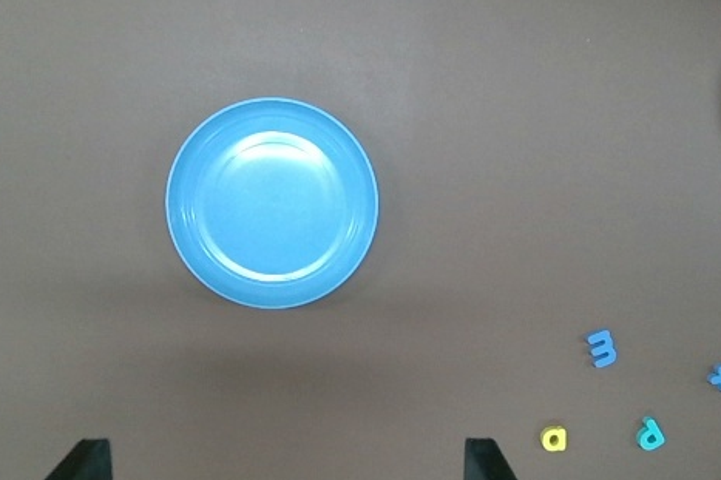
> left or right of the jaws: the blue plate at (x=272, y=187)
left
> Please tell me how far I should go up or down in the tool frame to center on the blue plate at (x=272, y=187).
6.3cm up
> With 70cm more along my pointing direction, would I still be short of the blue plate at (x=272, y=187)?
no
